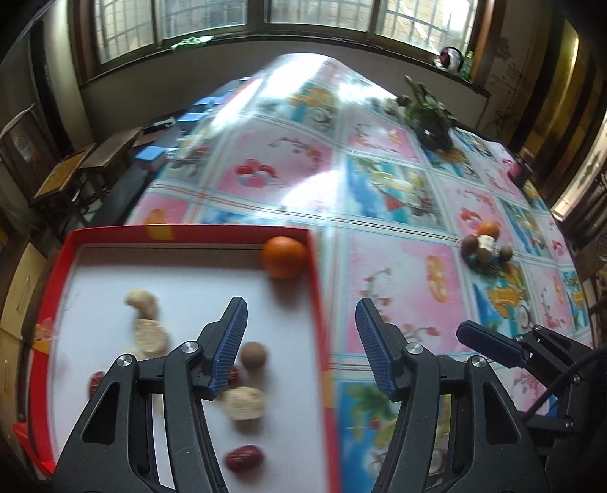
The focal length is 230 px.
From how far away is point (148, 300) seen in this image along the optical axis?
149 mm

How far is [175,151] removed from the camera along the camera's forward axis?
0.861ft

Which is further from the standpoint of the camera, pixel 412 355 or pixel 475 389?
pixel 412 355

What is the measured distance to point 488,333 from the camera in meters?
0.104

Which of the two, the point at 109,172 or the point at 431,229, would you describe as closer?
the point at 431,229

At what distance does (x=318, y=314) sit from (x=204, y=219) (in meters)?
0.152

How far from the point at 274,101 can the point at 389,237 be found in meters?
0.264

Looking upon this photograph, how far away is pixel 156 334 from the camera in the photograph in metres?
0.137

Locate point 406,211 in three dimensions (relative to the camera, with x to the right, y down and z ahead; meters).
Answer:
(0.128, -0.044, 0.260)

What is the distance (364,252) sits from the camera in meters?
0.222

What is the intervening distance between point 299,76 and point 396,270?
383 millimetres

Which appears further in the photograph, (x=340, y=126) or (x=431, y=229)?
(x=340, y=126)

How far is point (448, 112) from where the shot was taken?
0.388 m

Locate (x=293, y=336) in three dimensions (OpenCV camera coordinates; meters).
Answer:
(-0.006, 0.067, 0.168)

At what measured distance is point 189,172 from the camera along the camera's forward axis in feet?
0.784

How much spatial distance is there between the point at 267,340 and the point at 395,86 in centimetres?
135.4

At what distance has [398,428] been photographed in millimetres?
46

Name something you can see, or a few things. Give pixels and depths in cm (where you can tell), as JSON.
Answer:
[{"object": "white floor", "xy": [288, 328], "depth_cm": 17.1}, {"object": "brown round longan", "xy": [253, 355], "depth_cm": 13.7}, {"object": "round orange tangerine", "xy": [285, 257], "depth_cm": 17.6}, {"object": "dark red date", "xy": [244, 458]}]
